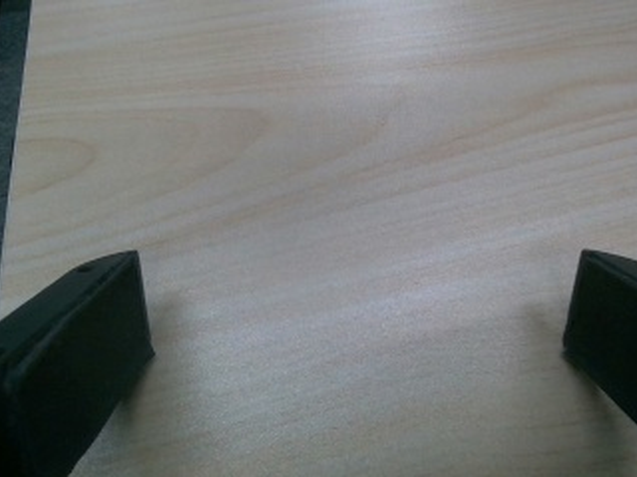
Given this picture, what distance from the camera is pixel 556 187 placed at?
117 mm

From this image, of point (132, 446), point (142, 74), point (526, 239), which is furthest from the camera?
point (142, 74)

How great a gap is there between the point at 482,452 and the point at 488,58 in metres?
0.115

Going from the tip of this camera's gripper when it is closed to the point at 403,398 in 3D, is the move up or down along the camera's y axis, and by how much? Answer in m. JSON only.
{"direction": "down", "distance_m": 0.027}

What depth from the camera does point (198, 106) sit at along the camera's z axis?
5.03 inches

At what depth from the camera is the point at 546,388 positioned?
0.307 feet

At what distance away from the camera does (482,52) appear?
14.0cm

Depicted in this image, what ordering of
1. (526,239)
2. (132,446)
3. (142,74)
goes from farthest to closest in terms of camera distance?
(142,74) > (526,239) > (132,446)

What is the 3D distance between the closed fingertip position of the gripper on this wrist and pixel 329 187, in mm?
22

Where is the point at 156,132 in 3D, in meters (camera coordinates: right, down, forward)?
(-0.047, -0.031, 0.123)

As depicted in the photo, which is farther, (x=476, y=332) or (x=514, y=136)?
(x=514, y=136)

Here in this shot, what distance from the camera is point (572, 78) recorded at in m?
0.135

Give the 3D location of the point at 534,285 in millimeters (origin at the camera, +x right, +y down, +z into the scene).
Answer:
(52, 11, 104)

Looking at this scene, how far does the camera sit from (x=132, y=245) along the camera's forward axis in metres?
0.107

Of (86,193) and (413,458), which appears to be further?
(86,193)

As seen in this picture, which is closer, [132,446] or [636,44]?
[132,446]

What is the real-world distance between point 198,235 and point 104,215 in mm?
26

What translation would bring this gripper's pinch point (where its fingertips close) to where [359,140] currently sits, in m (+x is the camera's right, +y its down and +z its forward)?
(0.003, -0.036, 0.009)

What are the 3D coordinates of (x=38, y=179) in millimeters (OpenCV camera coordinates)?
(-76, -16, 115)

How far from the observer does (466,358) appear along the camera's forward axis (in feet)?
0.316

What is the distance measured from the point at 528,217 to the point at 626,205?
0.089 ft

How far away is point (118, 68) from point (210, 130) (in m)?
0.040

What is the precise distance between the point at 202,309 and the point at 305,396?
1.22 inches

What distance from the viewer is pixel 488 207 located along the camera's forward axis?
114 mm

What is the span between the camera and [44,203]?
11.2 centimetres

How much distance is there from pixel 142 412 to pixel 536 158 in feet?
0.389

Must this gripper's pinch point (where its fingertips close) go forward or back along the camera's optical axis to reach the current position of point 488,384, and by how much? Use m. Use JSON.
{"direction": "back", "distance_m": 0.020}
